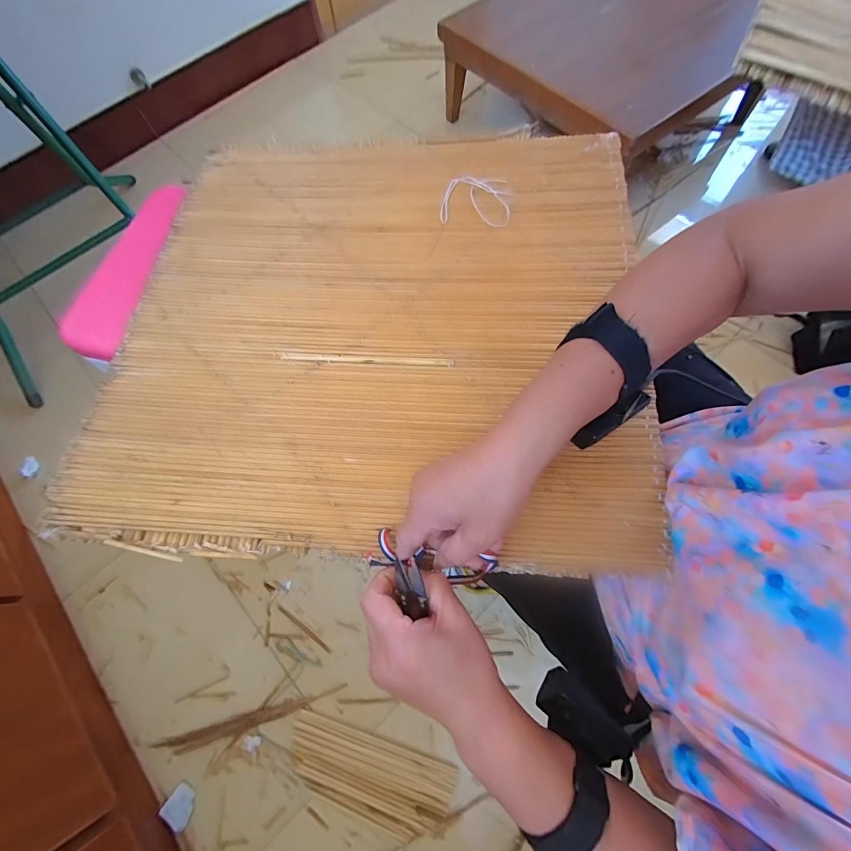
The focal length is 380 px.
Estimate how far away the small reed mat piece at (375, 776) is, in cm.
60.6
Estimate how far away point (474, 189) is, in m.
0.440
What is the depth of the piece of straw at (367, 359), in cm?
38.1
